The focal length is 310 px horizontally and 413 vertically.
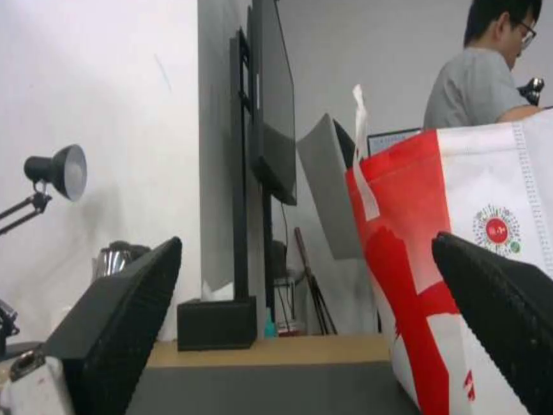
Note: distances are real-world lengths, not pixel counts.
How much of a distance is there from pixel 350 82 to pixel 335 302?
1.836 m

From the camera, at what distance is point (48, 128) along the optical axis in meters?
1.117

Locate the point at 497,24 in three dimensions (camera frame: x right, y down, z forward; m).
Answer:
(0.818, -0.509, 1.128)

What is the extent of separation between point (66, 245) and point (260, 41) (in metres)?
0.829

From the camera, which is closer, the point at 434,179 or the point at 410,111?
the point at 434,179

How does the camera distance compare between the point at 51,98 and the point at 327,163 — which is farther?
the point at 327,163

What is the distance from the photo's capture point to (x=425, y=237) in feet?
1.150

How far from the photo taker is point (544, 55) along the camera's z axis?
2965 millimetres

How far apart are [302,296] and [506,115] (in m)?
2.693

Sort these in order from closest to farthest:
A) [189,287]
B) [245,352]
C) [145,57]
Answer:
[245,352]
[189,287]
[145,57]

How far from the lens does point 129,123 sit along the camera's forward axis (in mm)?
1062

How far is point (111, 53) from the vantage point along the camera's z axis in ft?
3.607

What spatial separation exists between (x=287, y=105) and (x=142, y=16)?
66.0 centimetres

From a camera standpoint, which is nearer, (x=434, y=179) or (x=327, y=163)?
(x=434, y=179)

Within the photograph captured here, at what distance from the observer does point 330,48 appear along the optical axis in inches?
135.61

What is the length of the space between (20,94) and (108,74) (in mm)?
362

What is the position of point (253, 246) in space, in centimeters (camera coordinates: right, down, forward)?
(-9.8, 12.8, 136.7)

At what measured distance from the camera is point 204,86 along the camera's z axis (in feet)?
3.549

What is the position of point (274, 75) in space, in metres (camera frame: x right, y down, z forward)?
(-0.007, -0.372, 1.174)

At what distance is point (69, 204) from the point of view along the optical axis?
1073 mm

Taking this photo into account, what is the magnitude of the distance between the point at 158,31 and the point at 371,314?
9.862 ft

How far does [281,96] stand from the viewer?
131.3 cm

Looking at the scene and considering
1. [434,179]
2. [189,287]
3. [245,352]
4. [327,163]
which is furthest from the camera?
[327,163]
